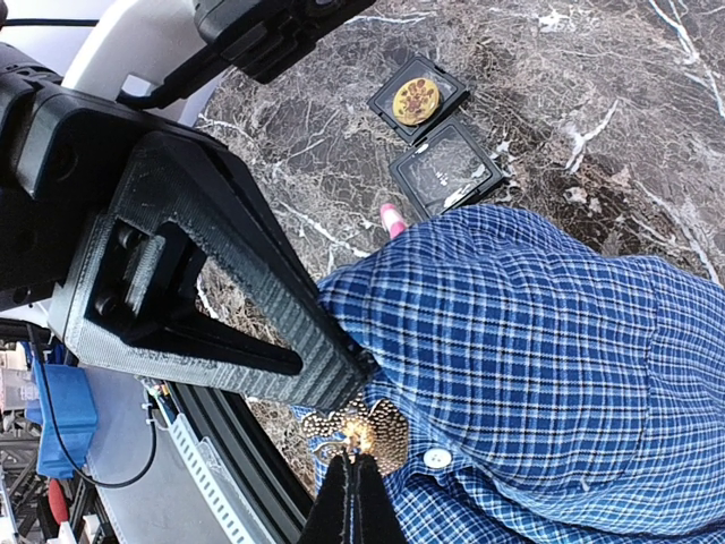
From where the camera stands, is the black wedge at pixel (227, 306) or the black tray at pixel (448, 170) closer? Answer in JSON. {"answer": "black tray"}
Does the surface at (537, 464) appear closer to the camera than the surface at (83, 59) in this picture? Answer in JSON. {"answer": false}
camera-to-surface at (551, 98) minus camera-to-brooch at pixel (360, 426) (inches)? Answer in JSON. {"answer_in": 5.7}
Where along the depth axis is the surface at (201, 496), counting from the camera (inches)? Answer in JSON. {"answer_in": 15.5}
